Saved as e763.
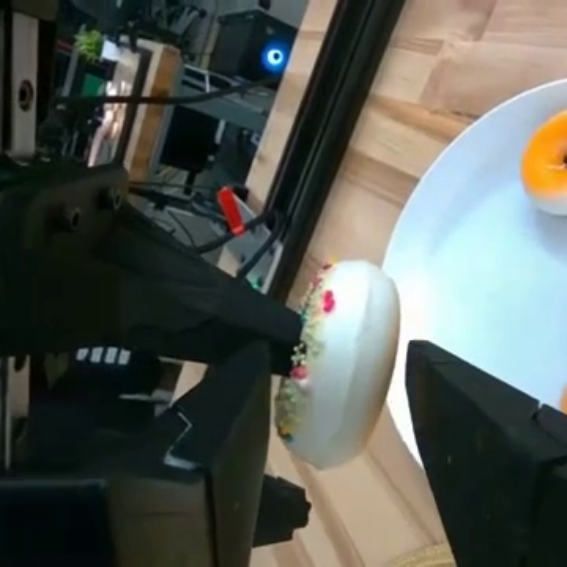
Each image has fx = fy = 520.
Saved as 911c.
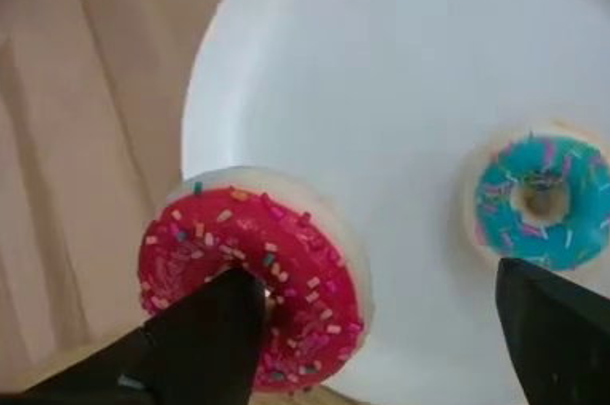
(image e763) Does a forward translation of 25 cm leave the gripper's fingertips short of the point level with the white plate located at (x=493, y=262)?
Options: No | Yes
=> No
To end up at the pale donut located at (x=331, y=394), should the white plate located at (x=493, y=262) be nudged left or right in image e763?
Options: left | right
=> left
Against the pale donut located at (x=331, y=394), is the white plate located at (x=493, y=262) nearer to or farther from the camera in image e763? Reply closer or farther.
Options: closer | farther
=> farther
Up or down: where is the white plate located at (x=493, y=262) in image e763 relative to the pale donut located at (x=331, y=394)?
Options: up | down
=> up
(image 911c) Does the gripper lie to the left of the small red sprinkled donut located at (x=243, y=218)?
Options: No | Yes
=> No
